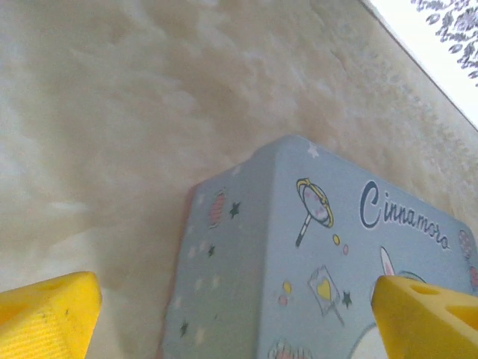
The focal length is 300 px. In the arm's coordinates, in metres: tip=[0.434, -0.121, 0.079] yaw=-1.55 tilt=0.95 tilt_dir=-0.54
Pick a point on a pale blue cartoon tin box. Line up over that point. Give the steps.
Pale blue cartoon tin box: at (293, 235)
Going straight down, the gripper lands at: (236, 289)
Offset right in the picture ≈ 0.015 m
Offset up in the picture ≈ 0.018 m
Picture right, in the arm's axes = (cos(yaw), sin(yaw)) = (cos(-1.55), sin(-1.55)) = (0.021, -1.000)
Picture up, in the arm's axes = (-sin(yaw), cos(yaw)) = (1.000, 0.021)
Move = offset right × picture right + offset up × picture up = 0.015 × (0.021, -1.000) + 0.018 × (1.000, 0.021) = (0.018, -0.015) m
Target = tip + move = (0.434, -0.121) + (0.018, -0.015) = (0.452, -0.136) m
Length of the move = √(0.018² + (-0.015)²) = 0.023 m
Lined up before moving (within 0.02 m)? 0.023 ≥ 0.02, so no
